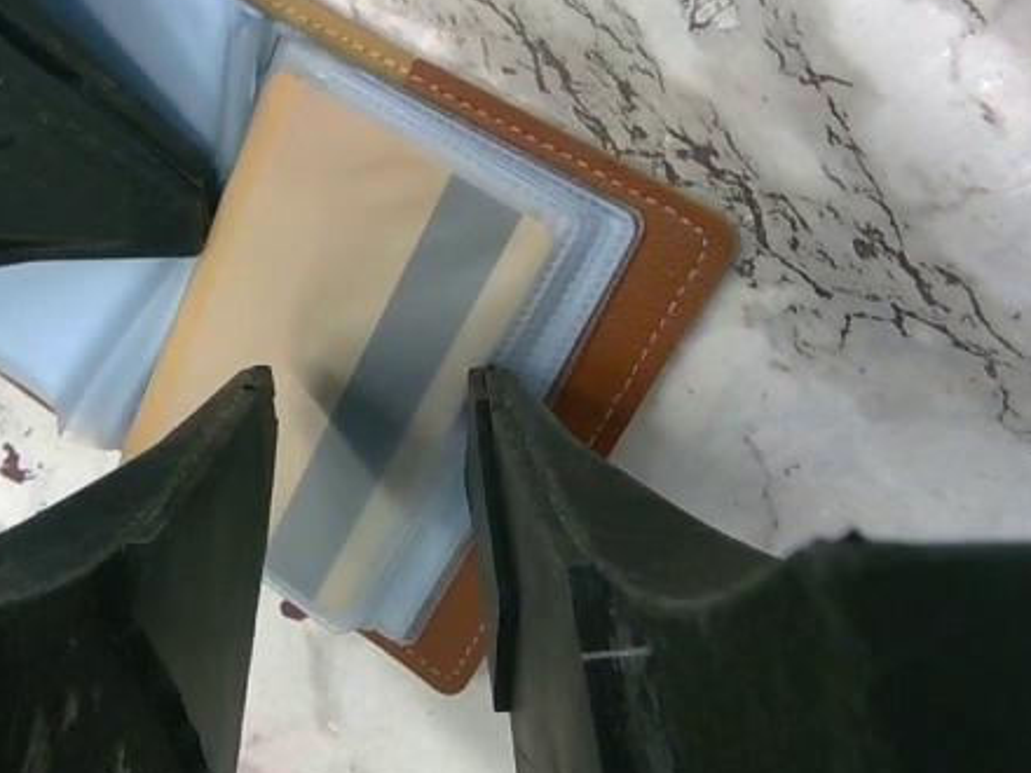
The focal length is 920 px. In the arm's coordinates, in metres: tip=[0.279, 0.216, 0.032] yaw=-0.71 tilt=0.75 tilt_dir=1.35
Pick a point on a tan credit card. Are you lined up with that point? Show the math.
Tan credit card: at (359, 272)
Spot straight below the gripper: (394, 374)
Offset right in the image ~ -0.006 m
Offset up in the image ~ 0.017 m
Image right, in the arm's axes = (cos(yaw), sin(yaw)) = (cos(-0.71), sin(-0.71)) = (0.758, -0.652)
Image up, in the arm's axes = (-sin(yaw), cos(yaw)) = (0.652, 0.758)
Move = offset right * image right + offset up * image up = -0.006 * (0.758, -0.652) + 0.017 * (0.652, 0.758) = (0.007, 0.017) m
Target = tip + move = (0.279, 0.216) + (0.007, 0.017) = (0.286, 0.233) m
Length of the move = sqrt(0.007**2 + 0.017**2) = 0.018 m
Lined up (within 0.02 m)? 0.018 < 0.02, so yes
